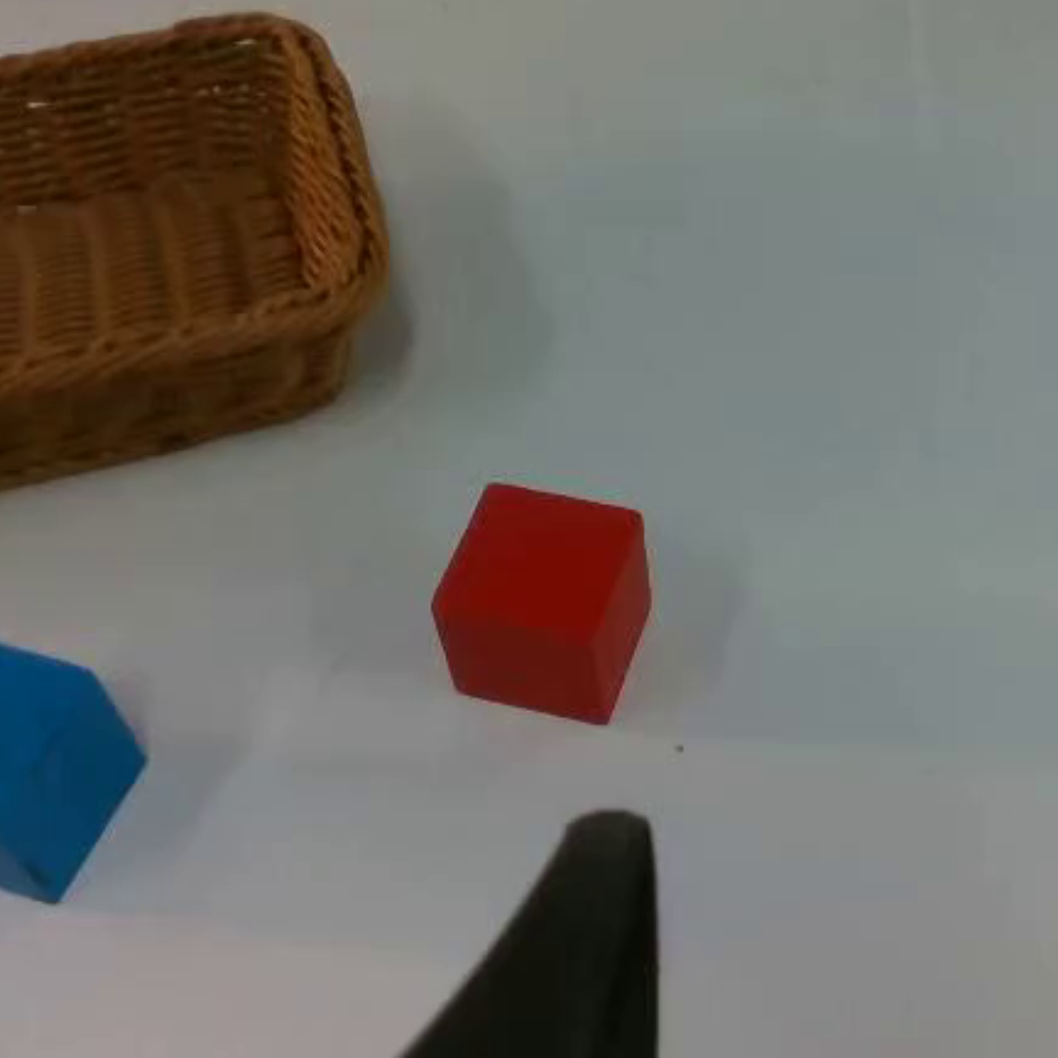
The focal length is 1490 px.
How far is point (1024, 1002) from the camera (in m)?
0.40
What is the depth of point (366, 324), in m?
0.57
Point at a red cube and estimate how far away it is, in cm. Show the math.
Pixel: (544, 598)
Endpoints: (519, 705), (566, 495)
Size in the image = √((566 - 519)² + (705 - 495)²) = 215 px
Actual size ≈ 6.6 cm
Distance = focal length · actual size / size in the image = 1490 · 6.6 / 215 = 45.7 cm
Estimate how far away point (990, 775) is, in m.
0.44
